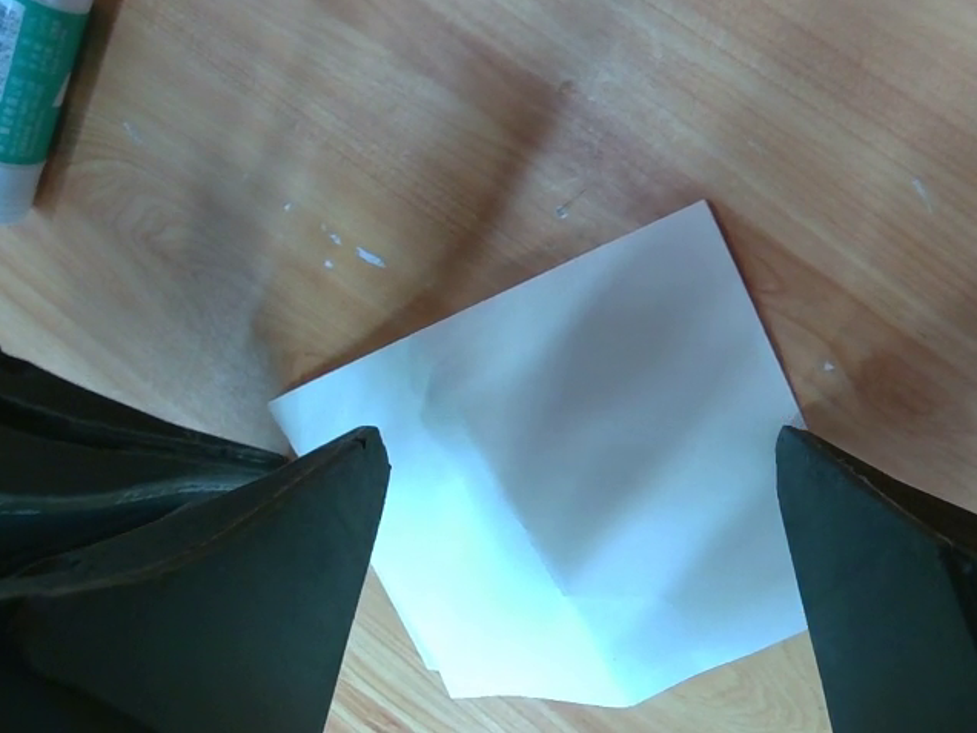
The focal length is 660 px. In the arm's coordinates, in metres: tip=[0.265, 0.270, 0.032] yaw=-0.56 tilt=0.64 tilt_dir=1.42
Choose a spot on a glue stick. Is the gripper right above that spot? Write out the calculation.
Glue stick: at (28, 28)
Going straight down, the gripper lands at: (578, 414)
Gap right in the image ~ -0.133 m
Gap up in the image ~ 0.095 m
Image right, in the arm's axes = (cos(yaw), sin(yaw)) = (cos(-0.56), sin(-0.56)) = (0.847, -0.531)
Image up, in the arm's axes = (-sin(yaw), cos(yaw)) = (0.531, 0.847)
Move = gap right * image right + gap up * image up = -0.133 * (0.847, -0.531) + 0.095 * (0.531, 0.847) = (-0.062, 0.151) m
Goal = tip + move = (0.265, 0.270) + (-0.062, 0.151) = (0.203, 0.421) m
Distance to move = sqrt((-0.062)**2 + 0.151**2) = 0.163 m
Lined up (within 0.02 m)? 0.163 >= 0.02, so no
